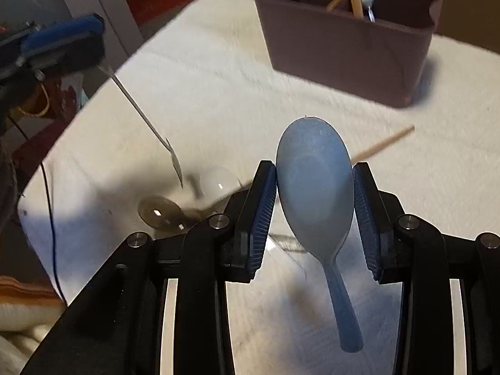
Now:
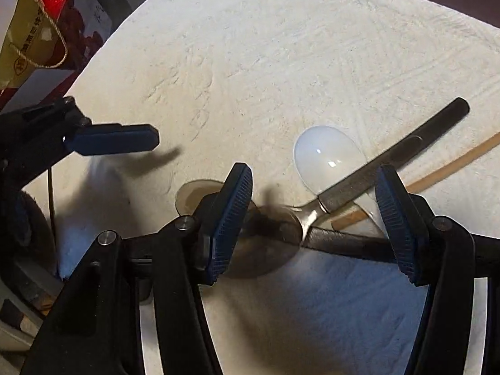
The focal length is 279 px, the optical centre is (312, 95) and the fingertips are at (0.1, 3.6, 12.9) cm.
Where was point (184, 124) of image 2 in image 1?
[145, 166]
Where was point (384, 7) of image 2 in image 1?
[269, 89]
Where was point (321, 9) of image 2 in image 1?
[229, 91]
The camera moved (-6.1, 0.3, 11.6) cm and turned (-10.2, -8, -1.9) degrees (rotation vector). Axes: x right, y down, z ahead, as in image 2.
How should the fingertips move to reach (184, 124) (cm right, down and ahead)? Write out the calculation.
Match in image 1: (145, 166)
Lens distortion: too large to triangulate
Depth ~ 18.0 cm
Right of the camera ~ -8.9 cm
Down from the camera ~ 2.0 cm
Offset = (right, down, depth) - fingertips = (-8.9, 2.0, 18.0) - (0.1, 3.6, 12.9) = (-9.0, -1.6, 5.1) cm
If I closed now, would that point be between the fingertips? no
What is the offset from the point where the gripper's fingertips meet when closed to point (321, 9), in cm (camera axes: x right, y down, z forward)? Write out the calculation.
Match in image 1: (229, 91)
Lens distortion: too large to triangulate
Depth ~ 21.8 cm
Right of the camera ~ 0.7 cm
Down from the camera ~ -6.9 cm
Offset = (right, down, depth) - fingertips = (0.7, -6.9, 21.8) - (0.1, 3.6, 12.9) = (0.6, -10.5, 8.9) cm
If I closed now, would that point be between the fingertips? no
